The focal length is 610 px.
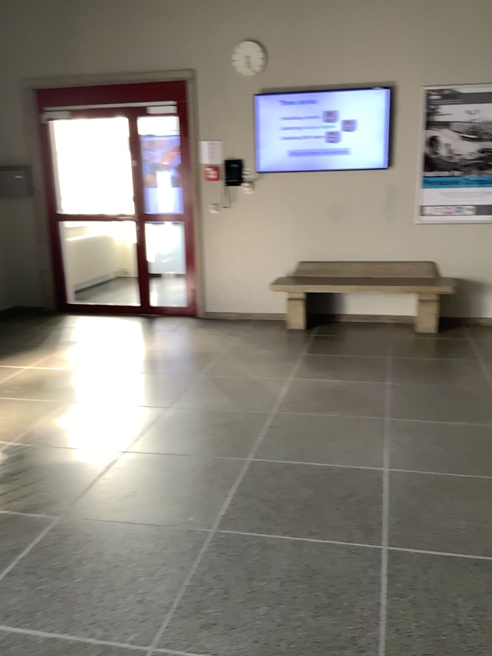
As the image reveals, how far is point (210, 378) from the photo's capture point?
4514 mm

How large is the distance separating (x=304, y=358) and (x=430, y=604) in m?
3.00

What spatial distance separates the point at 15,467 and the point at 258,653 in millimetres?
1826

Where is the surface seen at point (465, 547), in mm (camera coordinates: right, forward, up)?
(841, 2329, -841)

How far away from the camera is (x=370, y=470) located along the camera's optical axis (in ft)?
9.82

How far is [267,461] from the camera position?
10.2 feet

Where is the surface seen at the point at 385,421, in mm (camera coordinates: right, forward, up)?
(820, 3603, -551)

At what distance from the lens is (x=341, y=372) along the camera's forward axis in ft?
14.9

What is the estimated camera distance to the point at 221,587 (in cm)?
215

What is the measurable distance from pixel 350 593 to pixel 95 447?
1.76m

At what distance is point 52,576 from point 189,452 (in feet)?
3.65

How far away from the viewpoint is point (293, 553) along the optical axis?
91.8 inches

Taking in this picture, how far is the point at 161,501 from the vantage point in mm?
2758

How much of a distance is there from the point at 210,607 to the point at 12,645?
2.07 feet

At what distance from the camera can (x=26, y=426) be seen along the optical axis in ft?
12.1

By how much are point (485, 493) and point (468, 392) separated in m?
1.39

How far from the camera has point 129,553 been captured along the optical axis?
2.37 metres

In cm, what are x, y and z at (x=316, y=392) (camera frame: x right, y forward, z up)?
(47, 412, -44)
